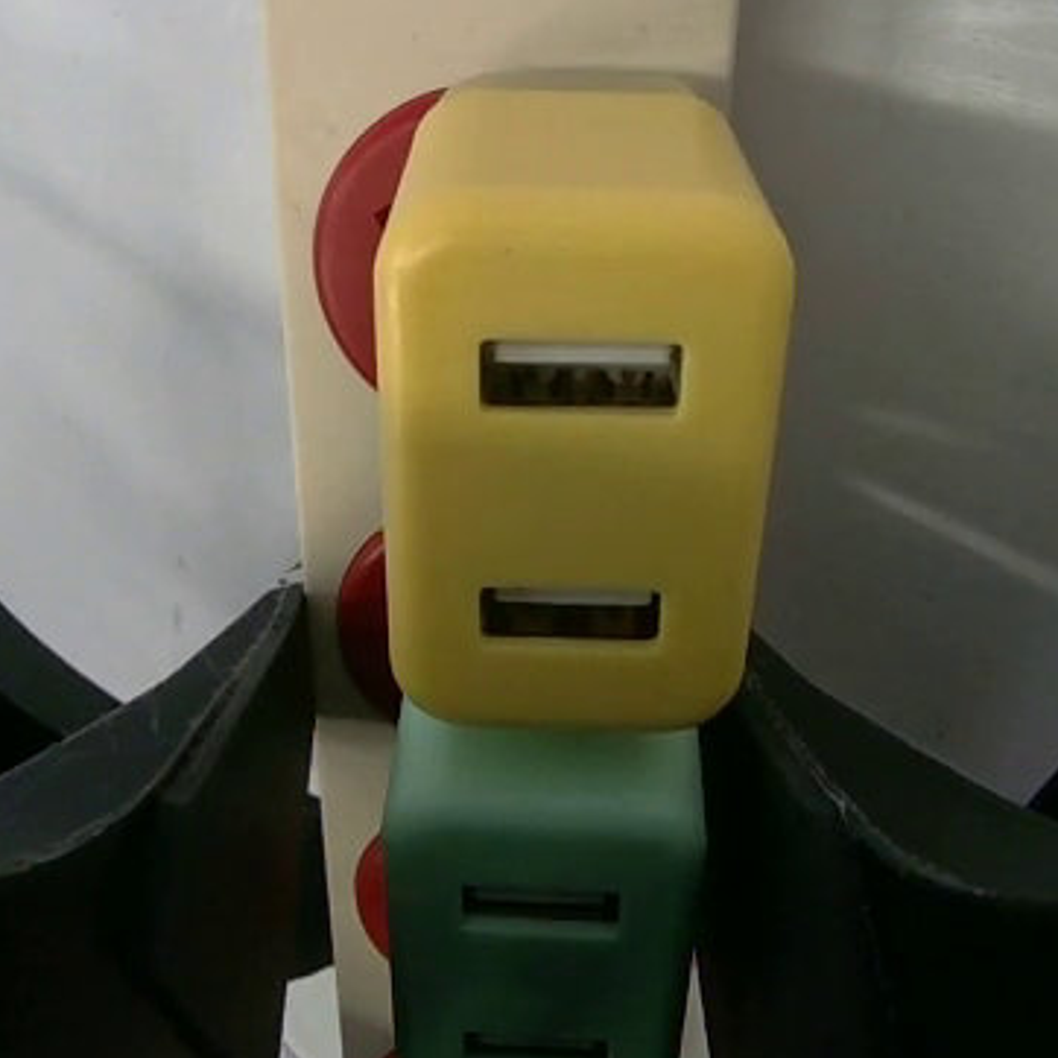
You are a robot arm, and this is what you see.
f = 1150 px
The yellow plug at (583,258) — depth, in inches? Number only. 3.0
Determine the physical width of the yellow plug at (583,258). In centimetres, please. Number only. 2.8
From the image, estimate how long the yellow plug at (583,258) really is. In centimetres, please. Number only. 5.2
